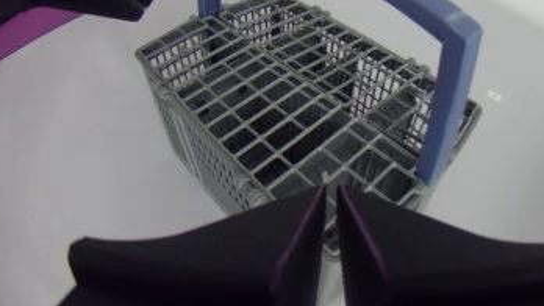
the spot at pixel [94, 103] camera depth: 39.9 centimeters
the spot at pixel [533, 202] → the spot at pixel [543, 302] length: 33.1 centimeters
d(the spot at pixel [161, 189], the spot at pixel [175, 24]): 29.2 centimeters
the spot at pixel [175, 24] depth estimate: 50.2 centimeters
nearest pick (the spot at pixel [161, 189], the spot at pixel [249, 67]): the spot at pixel [249, 67]
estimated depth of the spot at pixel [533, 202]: 28.1 centimeters
